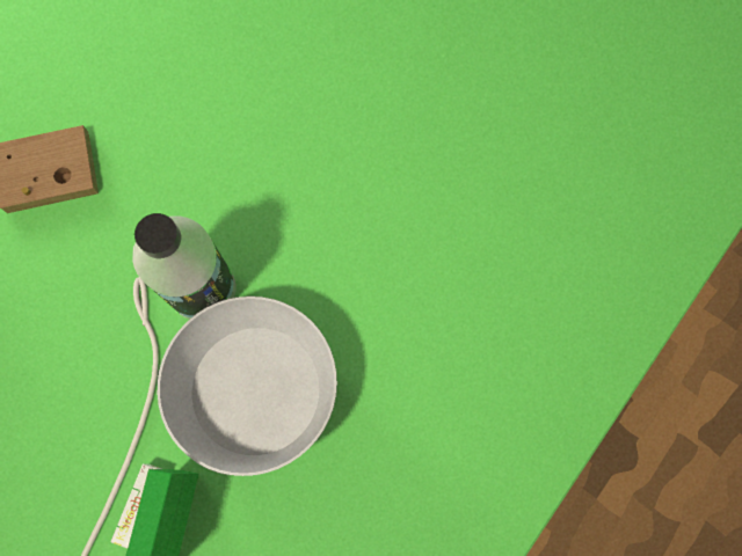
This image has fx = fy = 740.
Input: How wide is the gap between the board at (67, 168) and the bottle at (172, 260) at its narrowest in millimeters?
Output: 108
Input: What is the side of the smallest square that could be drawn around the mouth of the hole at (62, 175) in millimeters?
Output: 17
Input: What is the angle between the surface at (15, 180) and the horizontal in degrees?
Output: 0
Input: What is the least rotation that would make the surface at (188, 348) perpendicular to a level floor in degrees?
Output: 17
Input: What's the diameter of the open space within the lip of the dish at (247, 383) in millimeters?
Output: 140
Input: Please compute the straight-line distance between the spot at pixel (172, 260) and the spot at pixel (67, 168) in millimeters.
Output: 223
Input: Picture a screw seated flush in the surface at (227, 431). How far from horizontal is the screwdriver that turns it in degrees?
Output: 90
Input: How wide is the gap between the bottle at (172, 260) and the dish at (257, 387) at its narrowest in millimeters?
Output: 5
